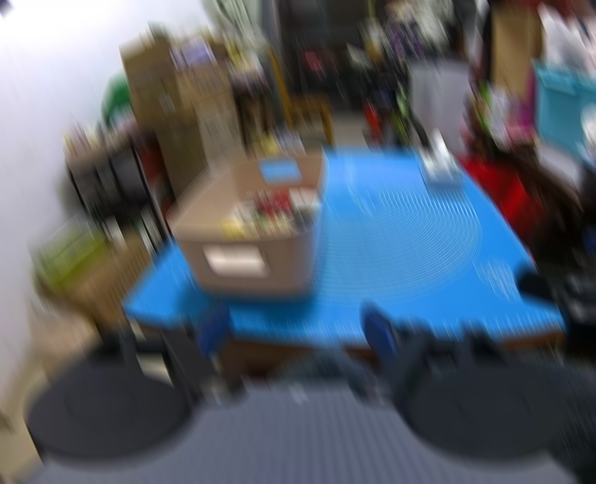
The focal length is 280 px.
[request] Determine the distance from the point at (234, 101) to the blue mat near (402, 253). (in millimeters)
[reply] 1302 mm.
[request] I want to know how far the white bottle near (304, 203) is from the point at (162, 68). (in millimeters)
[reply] 894 mm.
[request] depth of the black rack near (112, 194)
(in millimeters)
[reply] 1104 mm.
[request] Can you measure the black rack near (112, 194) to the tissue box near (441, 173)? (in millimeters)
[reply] 1341 mm.
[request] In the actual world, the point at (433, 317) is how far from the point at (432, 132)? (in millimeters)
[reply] 1700 mm.
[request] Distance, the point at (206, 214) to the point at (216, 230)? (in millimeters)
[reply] 41 mm.
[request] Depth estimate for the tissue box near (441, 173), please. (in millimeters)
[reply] 578 mm.
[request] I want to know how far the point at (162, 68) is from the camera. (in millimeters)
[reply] 845 mm.
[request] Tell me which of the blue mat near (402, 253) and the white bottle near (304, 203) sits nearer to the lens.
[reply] The blue mat.
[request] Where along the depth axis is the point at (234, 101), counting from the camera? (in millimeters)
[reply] 1339 mm.
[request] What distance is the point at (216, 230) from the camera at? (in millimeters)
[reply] 497 mm.
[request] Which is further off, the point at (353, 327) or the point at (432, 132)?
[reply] The point at (432, 132).
